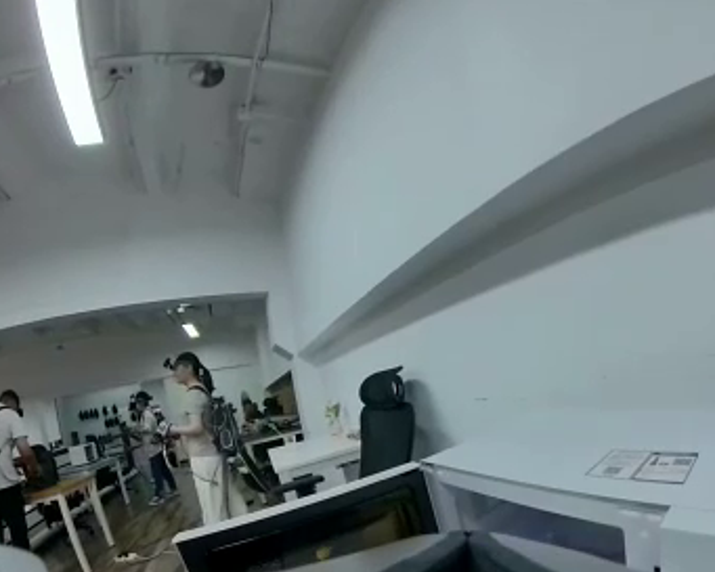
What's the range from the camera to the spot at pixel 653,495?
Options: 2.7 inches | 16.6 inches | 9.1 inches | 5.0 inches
5.0 inches
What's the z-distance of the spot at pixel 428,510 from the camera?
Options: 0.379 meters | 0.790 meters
0.379 meters
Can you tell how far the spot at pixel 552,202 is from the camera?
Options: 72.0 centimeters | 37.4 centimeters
72.0 centimeters
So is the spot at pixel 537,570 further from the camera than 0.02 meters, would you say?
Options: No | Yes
Yes
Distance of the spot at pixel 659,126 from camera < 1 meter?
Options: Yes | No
Yes
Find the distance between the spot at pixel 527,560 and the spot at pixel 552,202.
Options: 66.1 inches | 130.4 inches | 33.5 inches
33.5 inches
